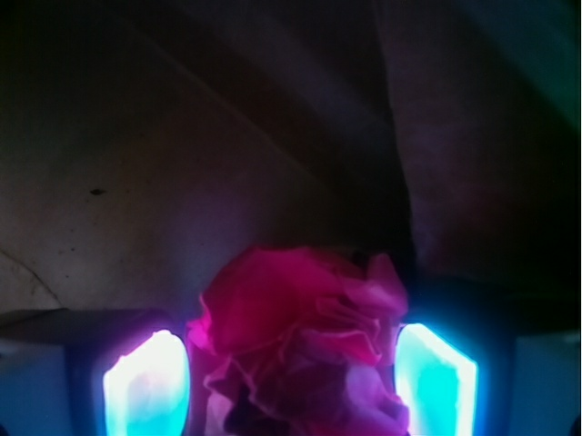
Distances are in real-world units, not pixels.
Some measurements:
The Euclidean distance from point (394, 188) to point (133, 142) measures 63 mm.
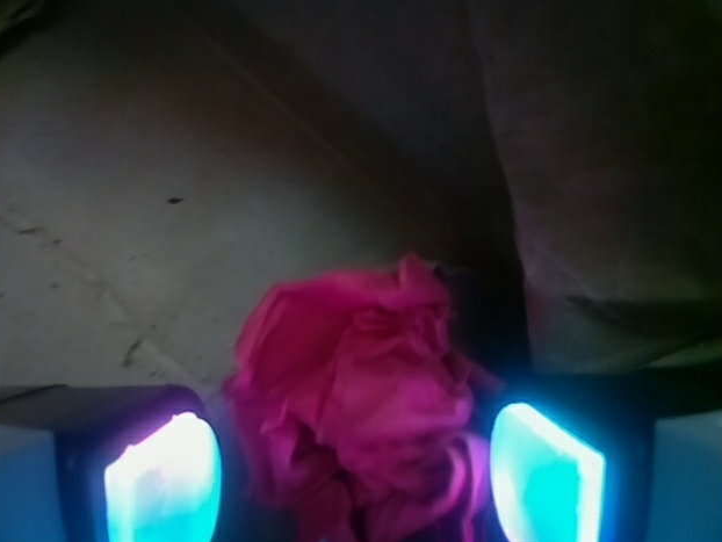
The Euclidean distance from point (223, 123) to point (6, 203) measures 51 mm.
